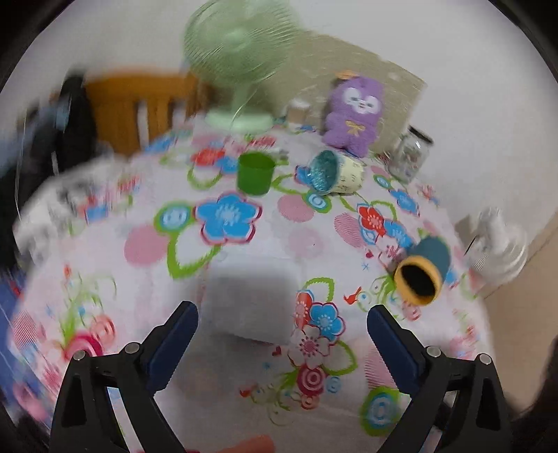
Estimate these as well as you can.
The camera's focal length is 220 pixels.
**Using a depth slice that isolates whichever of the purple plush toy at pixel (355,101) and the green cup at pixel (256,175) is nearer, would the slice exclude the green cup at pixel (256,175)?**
no

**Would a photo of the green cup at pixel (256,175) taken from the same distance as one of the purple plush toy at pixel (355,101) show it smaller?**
yes

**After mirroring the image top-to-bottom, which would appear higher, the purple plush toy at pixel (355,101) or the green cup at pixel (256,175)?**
the green cup

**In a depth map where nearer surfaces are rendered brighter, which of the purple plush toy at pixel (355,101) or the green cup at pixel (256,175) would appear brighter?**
the green cup

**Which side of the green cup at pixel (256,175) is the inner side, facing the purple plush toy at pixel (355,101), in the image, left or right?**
right

